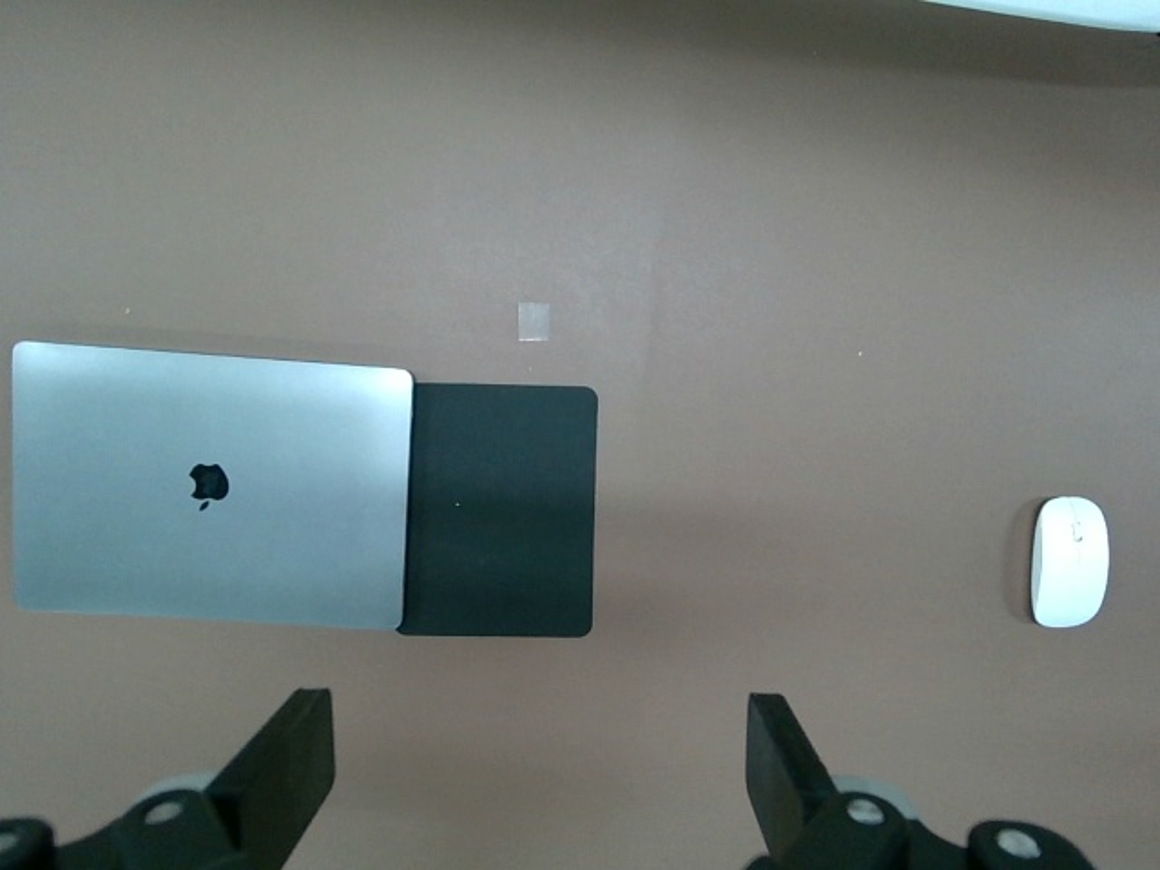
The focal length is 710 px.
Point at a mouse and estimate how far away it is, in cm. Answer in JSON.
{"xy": [1066, 562], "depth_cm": 57.4}
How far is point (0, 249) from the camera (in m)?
0.53
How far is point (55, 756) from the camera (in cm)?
57.3
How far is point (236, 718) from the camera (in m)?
0.58
